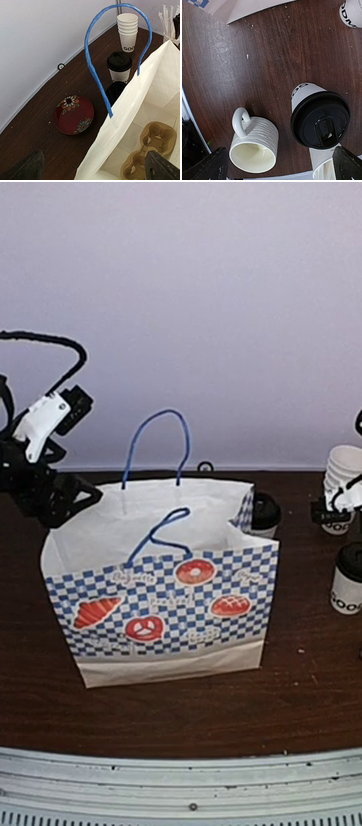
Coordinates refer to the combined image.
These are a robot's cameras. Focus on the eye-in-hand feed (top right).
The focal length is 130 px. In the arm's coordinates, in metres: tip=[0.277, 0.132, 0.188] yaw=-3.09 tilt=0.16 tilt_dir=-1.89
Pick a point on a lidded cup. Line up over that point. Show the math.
Lidded cup: at (320, 118)
Going straight down, the gripper lands at: (275, 91)
Gap right in the picture ≈ 0.053 m
Gap up in the picture ≈ -0.001 m
Picture right, in the arm's axes = (cos(yaw), sin(yaw)) = (cos(-3.09), sin(-3.09)) = (-0.999, -0.052)
Picture up, in the arm's axes = (-sin(yaw), cos(yaw)) = (0.052, -0.999)
Move = gap right × picture right + gap up × picture up = 0.053 × (-0.999, -0.052) + (-0.001) × (0.052, -0.999) = (-0.053, -0.002) m
New position = tip + move = (0.277, 0.132) + (-0.053, -0.002) = (0.224, 0.130) m
Length of the move = √((-0.053)² + (-0.002)²) = 0.053 m
Already lined up (within 0.02 m)? 0.053 ≥ 0.02, so no
